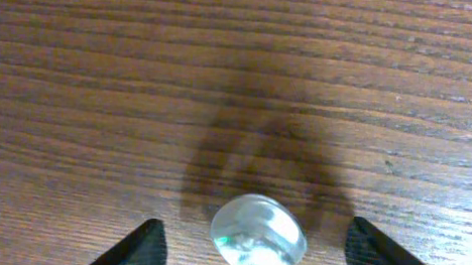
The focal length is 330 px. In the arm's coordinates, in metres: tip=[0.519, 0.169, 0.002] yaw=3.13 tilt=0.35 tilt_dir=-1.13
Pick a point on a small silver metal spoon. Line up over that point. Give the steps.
Small silver metal spoon: pixel (257, 233)
Spot straight below the gripper: (254, 235)
Offset right in the image ≈ 0.002 m
Offset up in the image ≈ 0.006 m
Image right, in the arm's axes = (cos(yaw), sin(yaw)) = (cos(3.13), sin(3.13)) = (-1.000, 0.012)
Image up, in the arm's axes = (-sin(yaw), cos(yaw)) = (-0.012, -1.000)
Move = offset right * image right + offset up * image up = 0.002 * (-1.000, 0.012) + 0.006 * (-0.012, -1.000) = (-0.002, -0.006) m
Goal = tip + move = (0.519, 0.169) + (-0.002, -0.006) = (0.517, 0.163) m
Length of the move = sqrt((-0.002)^2 + (-0.006)^2) = 0.006 m
Lined up to begin with (within 0.02 m)? 0.006 < 0.02, so yes
